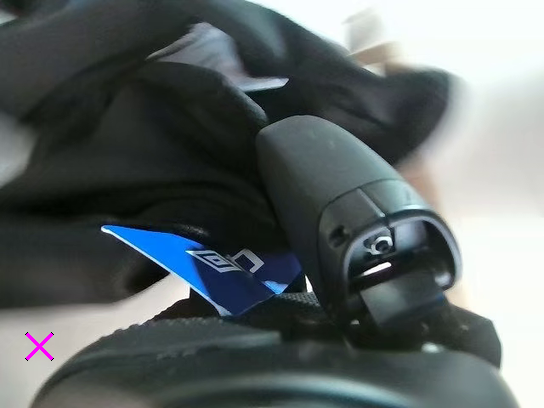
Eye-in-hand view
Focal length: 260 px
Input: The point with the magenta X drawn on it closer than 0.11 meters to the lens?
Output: No.
